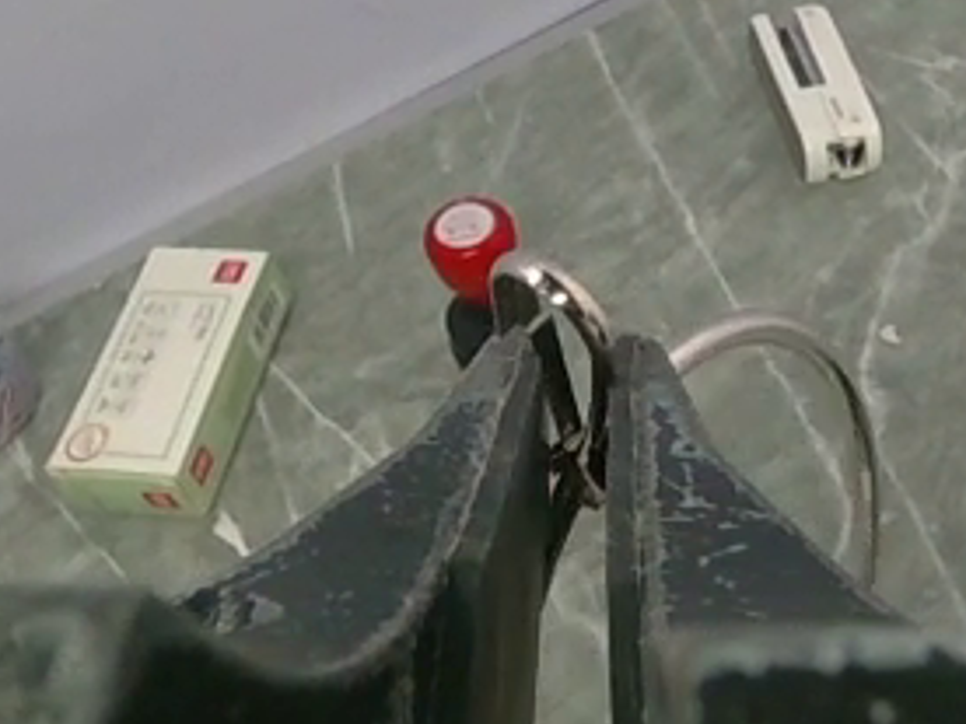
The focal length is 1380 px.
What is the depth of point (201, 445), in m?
0.529
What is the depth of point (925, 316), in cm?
56.9
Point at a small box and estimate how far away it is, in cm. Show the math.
Position in the image: (145, 445)
Opposite edges: (118, 510), (230, 250)
Size in pixels = √((230 - 118)² + (510 - 250)²) = 283 px
Real size ≈ 11.6 cm
Depth = focal length · real size / size in pixels = 1380 · 11.6 / 283 = 56.6 cm
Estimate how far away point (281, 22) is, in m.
0.655
